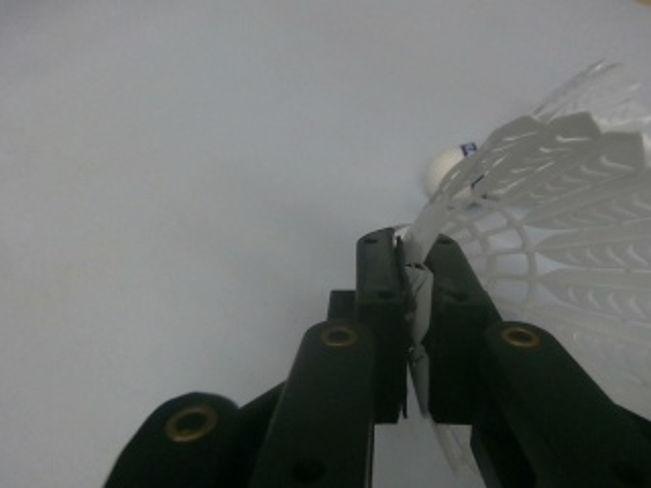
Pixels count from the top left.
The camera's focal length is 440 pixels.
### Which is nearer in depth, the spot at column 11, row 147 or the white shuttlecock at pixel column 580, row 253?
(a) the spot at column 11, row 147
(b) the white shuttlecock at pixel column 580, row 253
(b)

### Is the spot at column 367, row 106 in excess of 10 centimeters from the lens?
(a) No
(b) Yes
(b)

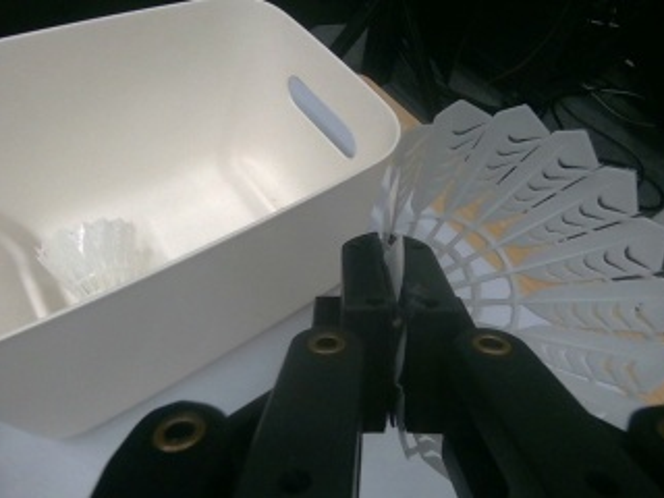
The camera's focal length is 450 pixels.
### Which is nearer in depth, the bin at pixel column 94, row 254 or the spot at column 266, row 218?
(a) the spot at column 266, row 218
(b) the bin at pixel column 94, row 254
(a)

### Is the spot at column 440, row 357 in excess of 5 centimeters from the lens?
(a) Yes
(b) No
(a)

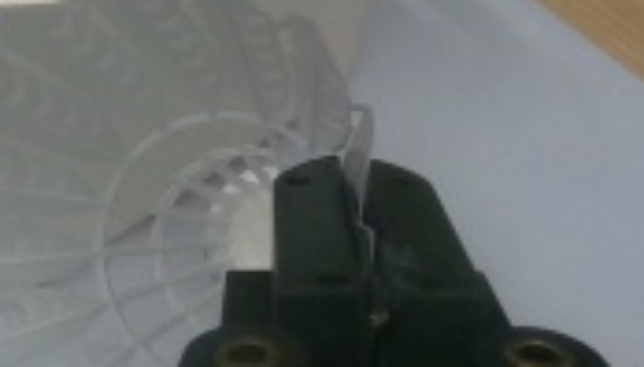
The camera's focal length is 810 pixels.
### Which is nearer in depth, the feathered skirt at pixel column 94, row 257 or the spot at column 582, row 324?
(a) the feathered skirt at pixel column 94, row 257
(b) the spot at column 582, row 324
(a)

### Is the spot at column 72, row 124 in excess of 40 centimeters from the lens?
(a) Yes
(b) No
(b)

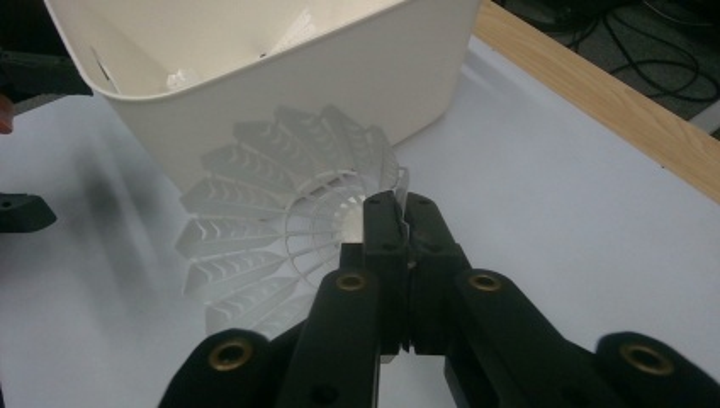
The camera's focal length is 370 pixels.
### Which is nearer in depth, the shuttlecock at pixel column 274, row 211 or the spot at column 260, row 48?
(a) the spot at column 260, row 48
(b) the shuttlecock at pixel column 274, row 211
(b)

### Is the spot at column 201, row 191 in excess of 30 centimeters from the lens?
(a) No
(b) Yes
(a)

